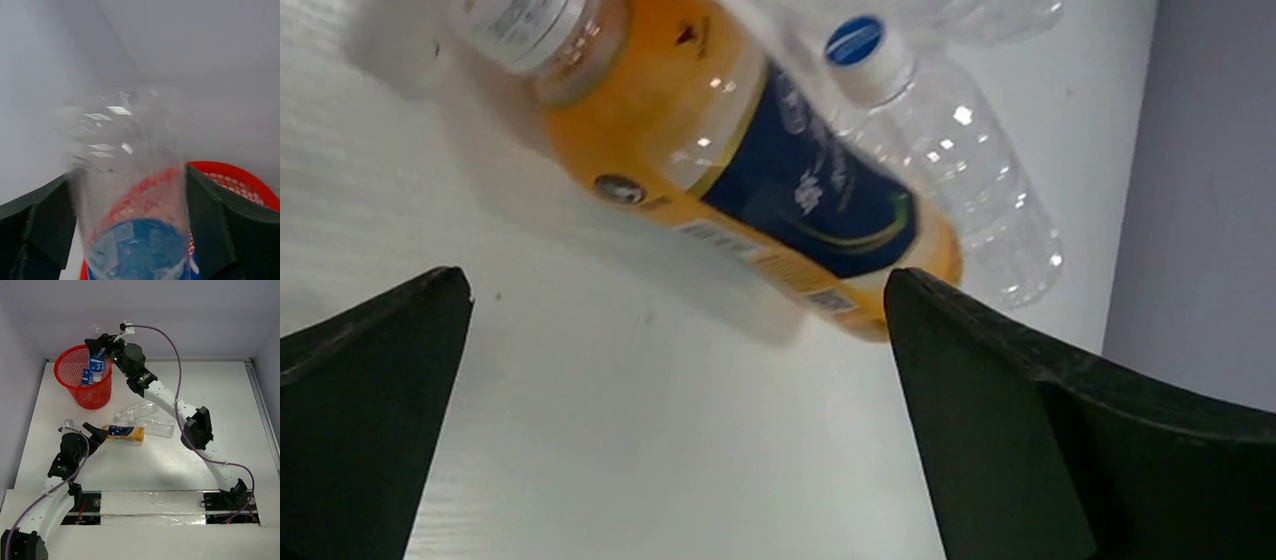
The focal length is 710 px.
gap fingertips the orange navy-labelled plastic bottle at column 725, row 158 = 1.6 inches
